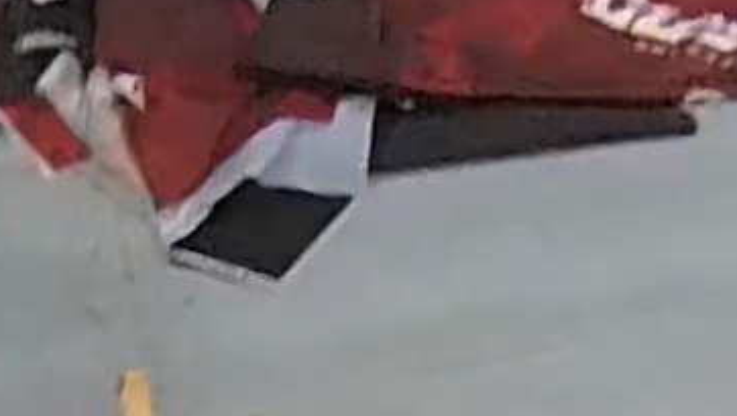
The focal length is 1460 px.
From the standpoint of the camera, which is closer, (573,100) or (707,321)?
(707,321)

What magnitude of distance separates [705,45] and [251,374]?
13.35 inches

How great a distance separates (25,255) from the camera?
0.646m

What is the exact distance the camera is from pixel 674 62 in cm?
77.9

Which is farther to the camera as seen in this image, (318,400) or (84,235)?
(84,235)

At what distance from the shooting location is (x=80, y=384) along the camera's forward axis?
1.915 ft

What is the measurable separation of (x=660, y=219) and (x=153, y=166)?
0.237 m

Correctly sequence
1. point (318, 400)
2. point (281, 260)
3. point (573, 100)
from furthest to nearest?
point (573, 100) > point (281, 260) > point (318, 400)

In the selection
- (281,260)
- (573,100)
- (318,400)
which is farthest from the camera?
(573,100)

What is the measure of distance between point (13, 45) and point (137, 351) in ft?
0.773

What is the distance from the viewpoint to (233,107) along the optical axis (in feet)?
2.234

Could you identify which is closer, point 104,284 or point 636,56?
point 104,284

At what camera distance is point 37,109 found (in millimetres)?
729

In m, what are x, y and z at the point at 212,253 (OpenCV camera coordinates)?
(-0.069, 0.020, 0.655)

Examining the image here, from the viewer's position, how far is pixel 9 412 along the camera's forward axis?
0.568 meters

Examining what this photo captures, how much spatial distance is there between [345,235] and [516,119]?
125mm

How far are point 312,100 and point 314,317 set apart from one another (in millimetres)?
128

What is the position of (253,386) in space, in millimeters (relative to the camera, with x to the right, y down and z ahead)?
(-46, 72, 593)

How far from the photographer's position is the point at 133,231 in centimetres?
66.3

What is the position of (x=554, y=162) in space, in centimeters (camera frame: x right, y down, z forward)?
(9.2, -2.3, 72.0)

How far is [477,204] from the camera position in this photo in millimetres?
687

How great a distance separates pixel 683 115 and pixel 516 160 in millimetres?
97

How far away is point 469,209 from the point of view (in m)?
0.686
